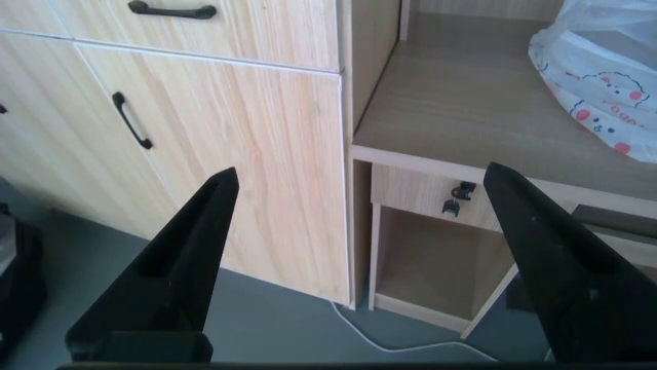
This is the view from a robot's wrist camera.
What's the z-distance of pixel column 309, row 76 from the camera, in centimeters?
The depth is 40.9 cm.
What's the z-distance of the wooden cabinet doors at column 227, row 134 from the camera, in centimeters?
The depth is 53.4 cm.
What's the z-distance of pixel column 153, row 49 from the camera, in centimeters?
The depth is 45.1 cm.
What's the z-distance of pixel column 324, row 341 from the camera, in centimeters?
The depth is 93.2 cm.
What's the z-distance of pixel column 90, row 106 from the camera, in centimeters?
The depth is 58.8 cm.
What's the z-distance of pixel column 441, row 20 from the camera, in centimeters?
The depth is 69.1 cm.
